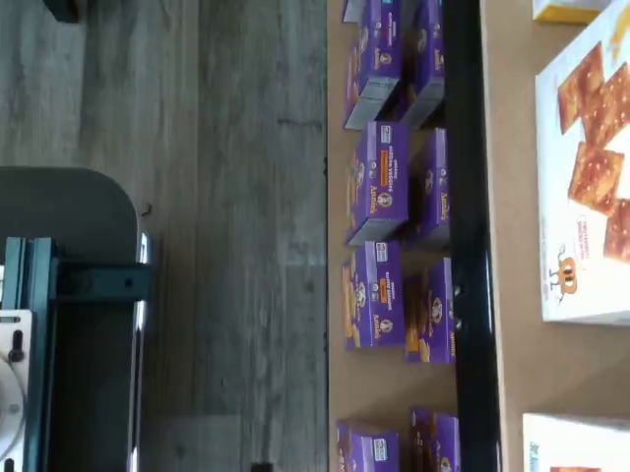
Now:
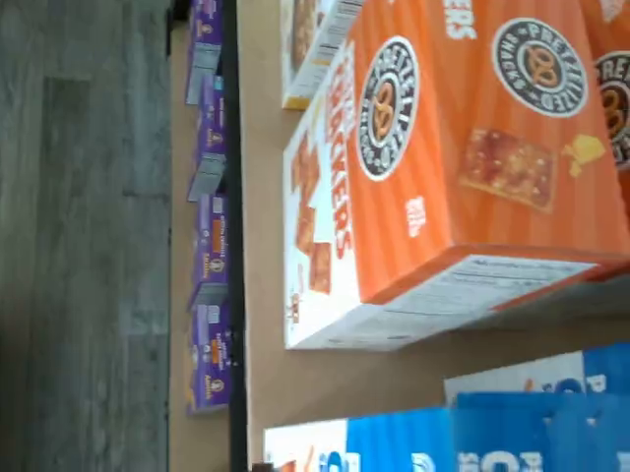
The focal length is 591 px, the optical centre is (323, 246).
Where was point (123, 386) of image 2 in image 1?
[282, 316]
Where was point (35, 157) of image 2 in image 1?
[194, 84]
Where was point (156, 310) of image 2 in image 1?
[311, 241]
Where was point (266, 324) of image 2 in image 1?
[518, 289]
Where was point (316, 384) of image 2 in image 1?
[580, 365]
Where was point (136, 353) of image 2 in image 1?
[293, 284]
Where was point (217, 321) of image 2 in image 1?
[385, 259]
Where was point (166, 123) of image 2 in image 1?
[320, 44]
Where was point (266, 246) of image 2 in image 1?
[516, 194]
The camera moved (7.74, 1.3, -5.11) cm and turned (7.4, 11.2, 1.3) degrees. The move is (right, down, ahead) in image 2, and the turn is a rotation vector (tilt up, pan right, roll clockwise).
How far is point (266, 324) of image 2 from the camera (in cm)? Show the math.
In image 1: (518, 289)
Lens distortion: small
Without the rotation = (518, 289) rotated by (-7.4, -11.2, -1.3) degrees = (400, 360)
Disparity in x = 400 - 266 = 134 px
Pixels from centre = 400 - 323 = 77 px
Depth = (focal length * move right - pixels from centre * move ahead) / disparity = (591 * 7.74 - 77 * (-5.11)) / 134 = (4574.34 - (-393.47)) / 134 = 4967.81 / 134 = 37.1 cm
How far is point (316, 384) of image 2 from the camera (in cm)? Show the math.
In image 1: (580, 365)
Lens distortion: small
Without the rotation = (580, 365) rotated by (-7.4, -11.2, -1.3) degrees = (461, 432)
Disparity in x = 461 - 316 = 145 px
Pixels from centre = 461 - 323 = 138 px
Depth = (focal length * move right - pixels from centre * move ahead) / disparity = (591 * 7.74 - 138 * (-5.11)) / 145 = (4574.34 - (-705.18)) / 145 = 5279.52 / 145 = 36.4 cm
